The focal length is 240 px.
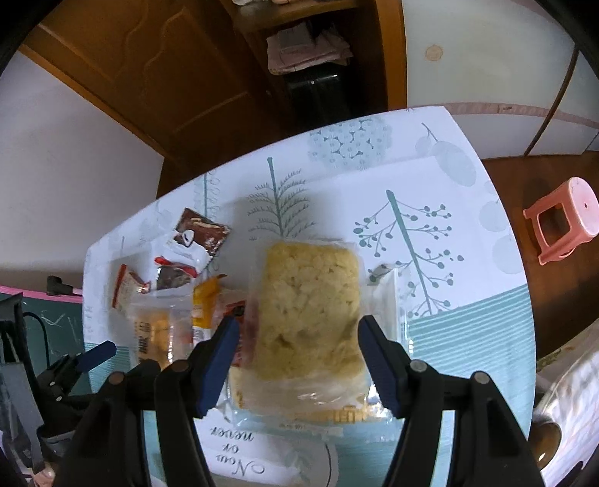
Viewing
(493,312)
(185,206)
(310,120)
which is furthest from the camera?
(310,120)

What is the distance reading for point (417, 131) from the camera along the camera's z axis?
7.67 inches

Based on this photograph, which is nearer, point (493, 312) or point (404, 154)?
point (493, 312)

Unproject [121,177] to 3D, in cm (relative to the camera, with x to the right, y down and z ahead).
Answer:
(-97.3, -37.9, 97.3)

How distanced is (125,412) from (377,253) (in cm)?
18.4

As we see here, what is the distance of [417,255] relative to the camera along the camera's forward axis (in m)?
0.166

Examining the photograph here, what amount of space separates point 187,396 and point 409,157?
232 millimetres

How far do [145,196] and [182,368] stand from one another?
55.81 inches

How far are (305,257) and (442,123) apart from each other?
0.680 ft

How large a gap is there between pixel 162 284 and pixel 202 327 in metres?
0.082

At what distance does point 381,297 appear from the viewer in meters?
0.158

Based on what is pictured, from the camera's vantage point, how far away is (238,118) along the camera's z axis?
1.213 m

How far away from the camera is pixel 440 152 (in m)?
0.182

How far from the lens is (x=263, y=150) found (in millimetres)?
245

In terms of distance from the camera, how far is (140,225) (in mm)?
287

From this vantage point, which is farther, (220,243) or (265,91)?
(265,91)

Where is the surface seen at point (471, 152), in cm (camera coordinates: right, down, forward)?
(17.0, -9.3, 17.2)

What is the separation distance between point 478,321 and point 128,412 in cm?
21.7

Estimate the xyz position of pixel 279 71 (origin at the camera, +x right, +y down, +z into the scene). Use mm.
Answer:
(-66, -581, 629)

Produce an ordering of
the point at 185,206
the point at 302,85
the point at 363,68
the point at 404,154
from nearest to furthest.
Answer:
the point at 404,154 → the point at 185,206 → the point at 363,68 → the point at 302,85

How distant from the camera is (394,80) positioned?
43.6 cm

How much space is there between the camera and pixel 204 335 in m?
0.169

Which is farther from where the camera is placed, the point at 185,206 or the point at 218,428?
the point at 185,206
